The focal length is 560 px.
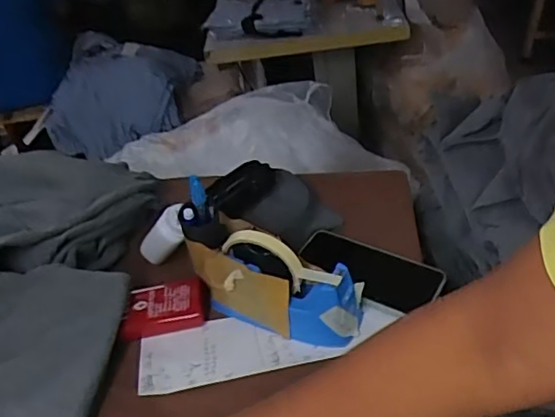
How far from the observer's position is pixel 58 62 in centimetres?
178.8

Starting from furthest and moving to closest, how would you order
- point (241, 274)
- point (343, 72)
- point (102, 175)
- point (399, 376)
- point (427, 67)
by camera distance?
point (343, 72) → point (427, 67) → point (102, 175) → point (241, 274) → point (399, 376)

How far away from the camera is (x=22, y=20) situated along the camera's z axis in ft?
5.443

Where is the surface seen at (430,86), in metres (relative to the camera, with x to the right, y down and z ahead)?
(0.378, -0.300, 1.354)

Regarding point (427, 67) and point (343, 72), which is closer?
point (427, 67)

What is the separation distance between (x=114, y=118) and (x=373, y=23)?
0.930 m

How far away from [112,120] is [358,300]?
1.506 metres

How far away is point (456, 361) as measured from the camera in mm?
333

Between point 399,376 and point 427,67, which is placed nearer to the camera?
point 399,376

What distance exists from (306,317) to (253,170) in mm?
215

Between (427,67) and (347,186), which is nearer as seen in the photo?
(347,186)

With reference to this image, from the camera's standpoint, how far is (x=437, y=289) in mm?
600

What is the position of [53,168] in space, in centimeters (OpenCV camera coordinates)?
(-30.3, -5.4, 77.1)

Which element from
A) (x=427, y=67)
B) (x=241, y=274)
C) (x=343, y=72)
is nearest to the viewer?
(x=241, y=274)

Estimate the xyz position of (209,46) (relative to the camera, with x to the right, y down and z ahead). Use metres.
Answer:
(-0.175, -0.421, 1.458)

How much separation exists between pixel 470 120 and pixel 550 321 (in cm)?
53.1

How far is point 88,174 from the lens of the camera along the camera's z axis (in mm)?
736

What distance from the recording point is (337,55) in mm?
1497

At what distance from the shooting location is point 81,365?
54.2 cm

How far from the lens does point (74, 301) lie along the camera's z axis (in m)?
0.578

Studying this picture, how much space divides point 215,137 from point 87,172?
256 millimetres

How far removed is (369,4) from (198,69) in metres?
0.744

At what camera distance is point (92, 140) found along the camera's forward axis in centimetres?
194.6
